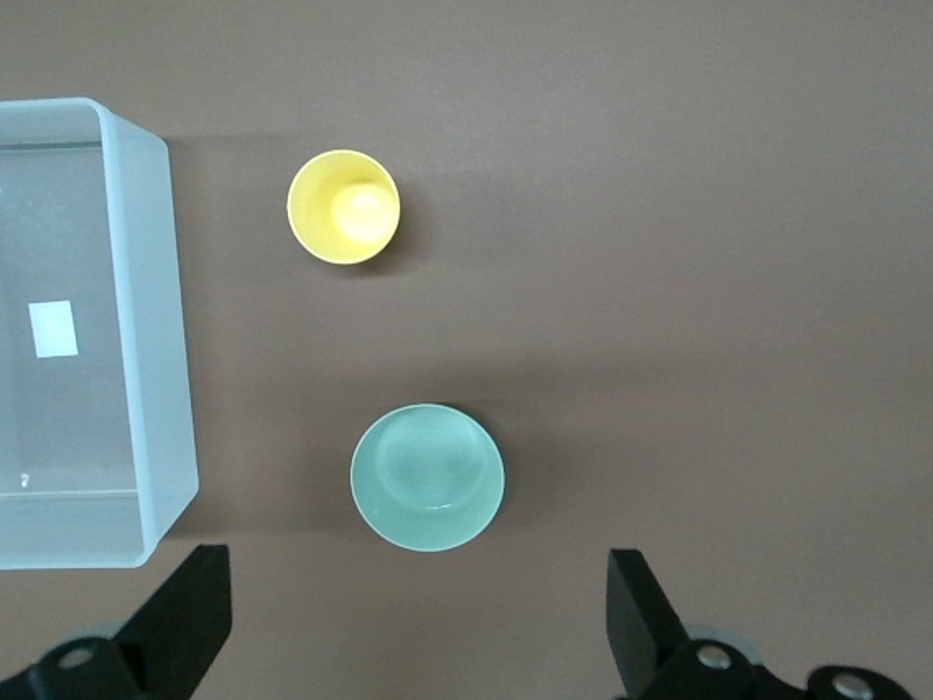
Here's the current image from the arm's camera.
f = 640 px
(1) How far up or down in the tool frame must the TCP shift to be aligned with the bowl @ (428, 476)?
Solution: 10.5 centimeters down
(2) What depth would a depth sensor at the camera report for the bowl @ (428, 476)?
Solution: 53.7 centimeters
